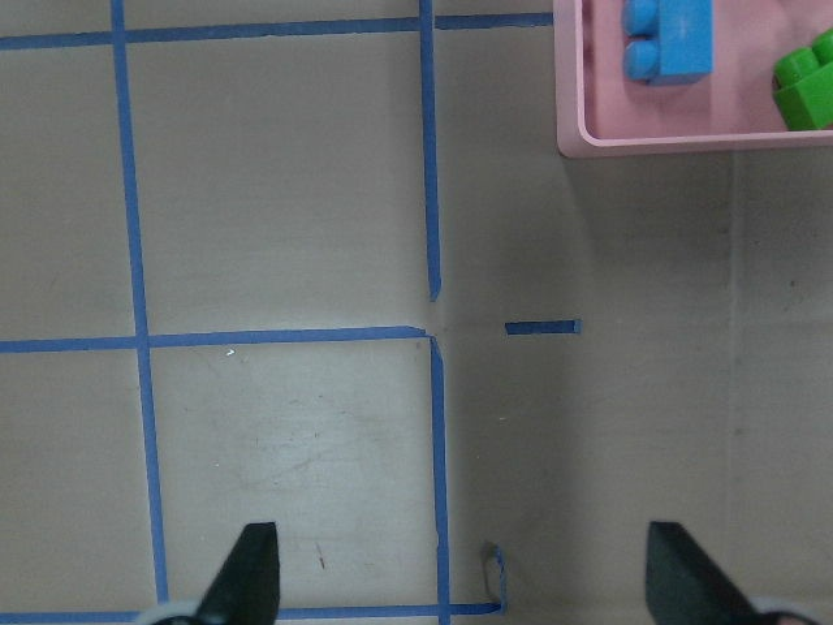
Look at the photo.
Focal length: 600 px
With respect to the fingers, the blue brick seen at [672, 52] is located on the right.
The estimated depth of the blue brick seen at [672, 52] from the camera is 43.2 centimetres.
